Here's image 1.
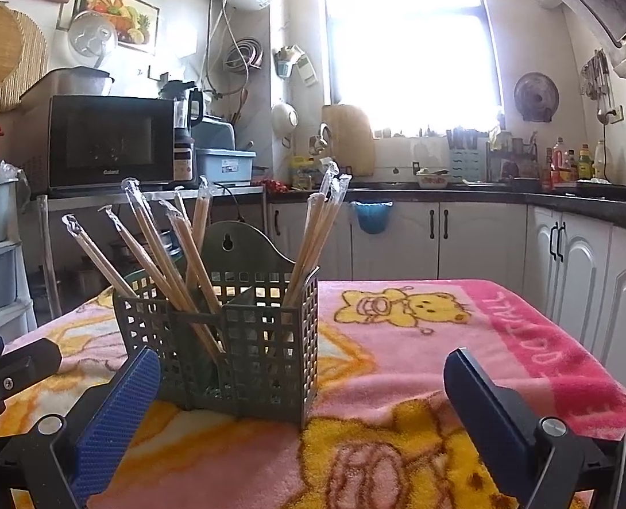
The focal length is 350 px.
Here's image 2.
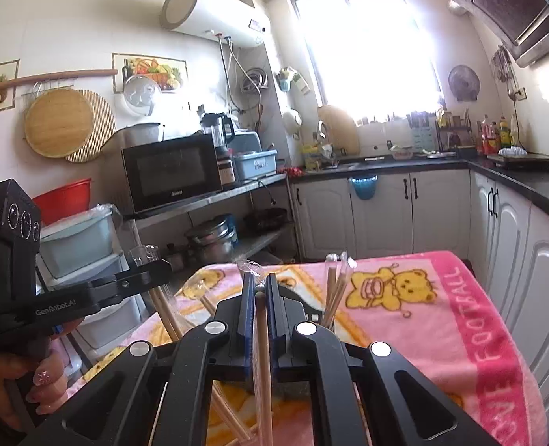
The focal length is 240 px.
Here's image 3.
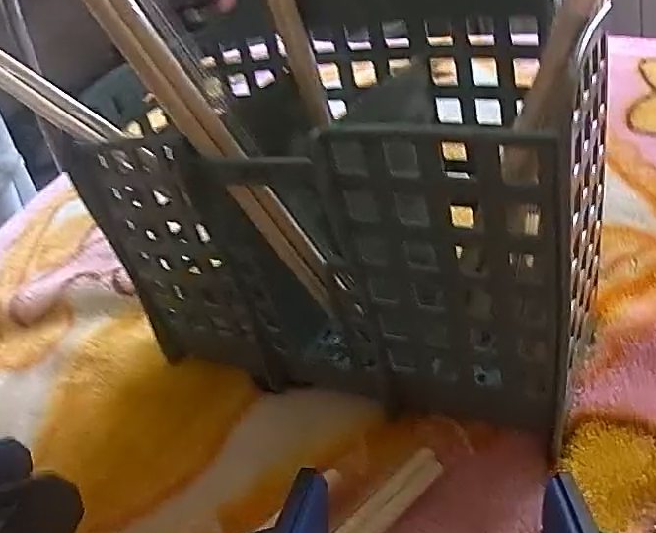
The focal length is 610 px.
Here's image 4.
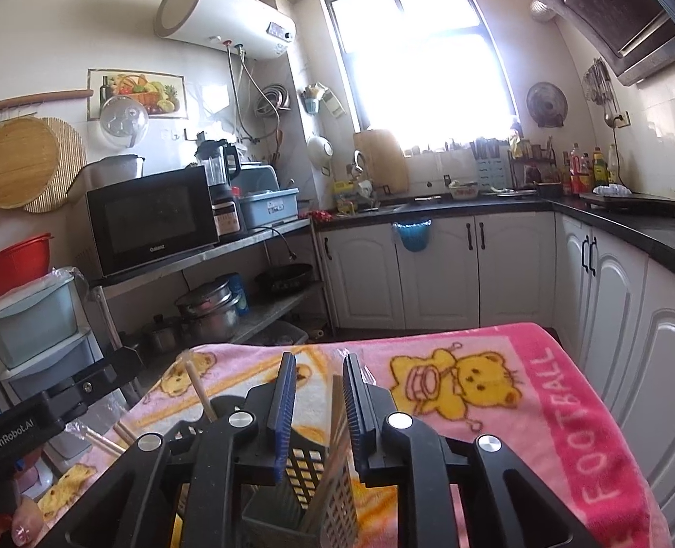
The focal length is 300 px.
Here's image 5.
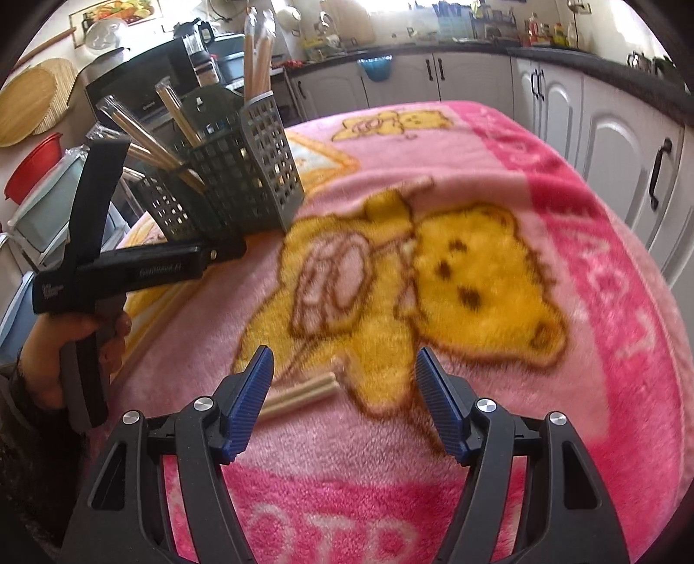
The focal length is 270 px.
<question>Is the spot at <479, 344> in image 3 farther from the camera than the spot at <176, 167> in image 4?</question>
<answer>No</answer>
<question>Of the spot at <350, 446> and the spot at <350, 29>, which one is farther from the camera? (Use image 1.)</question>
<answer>The spot at <350, 29></answer>
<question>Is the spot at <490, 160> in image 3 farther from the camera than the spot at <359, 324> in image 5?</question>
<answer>No</answer>
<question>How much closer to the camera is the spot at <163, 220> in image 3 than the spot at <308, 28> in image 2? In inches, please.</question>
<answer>63.9 inches</answer>
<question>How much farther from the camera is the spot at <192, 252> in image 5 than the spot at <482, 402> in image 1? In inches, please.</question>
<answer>2.4 inches</answer>
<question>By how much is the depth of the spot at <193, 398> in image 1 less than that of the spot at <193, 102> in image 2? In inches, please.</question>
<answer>45.9 inches</answer>
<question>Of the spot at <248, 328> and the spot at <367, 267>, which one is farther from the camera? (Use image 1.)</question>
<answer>The spot at <367, 267></answer>
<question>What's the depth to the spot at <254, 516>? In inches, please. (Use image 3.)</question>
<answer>7.2 inches</answer>
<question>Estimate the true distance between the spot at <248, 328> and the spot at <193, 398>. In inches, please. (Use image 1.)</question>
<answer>3.8 inches</answer>
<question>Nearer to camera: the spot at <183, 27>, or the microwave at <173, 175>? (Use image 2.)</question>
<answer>The microwave at <173, 175></answer>
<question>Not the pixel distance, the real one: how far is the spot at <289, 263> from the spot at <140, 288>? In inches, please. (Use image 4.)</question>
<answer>35.4 inches</answer>
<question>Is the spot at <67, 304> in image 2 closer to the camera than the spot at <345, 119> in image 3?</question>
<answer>Yes</answer>
